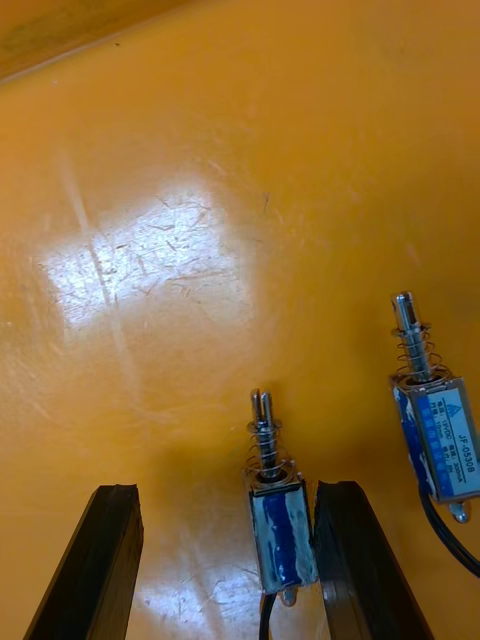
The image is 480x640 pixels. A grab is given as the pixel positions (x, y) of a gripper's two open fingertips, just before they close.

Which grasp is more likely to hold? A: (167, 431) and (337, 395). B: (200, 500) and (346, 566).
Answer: B

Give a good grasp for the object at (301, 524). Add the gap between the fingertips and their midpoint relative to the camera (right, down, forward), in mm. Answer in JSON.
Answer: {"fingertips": [[211, 511], [344, 515]], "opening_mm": 38, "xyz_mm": [13, 59, 113]}

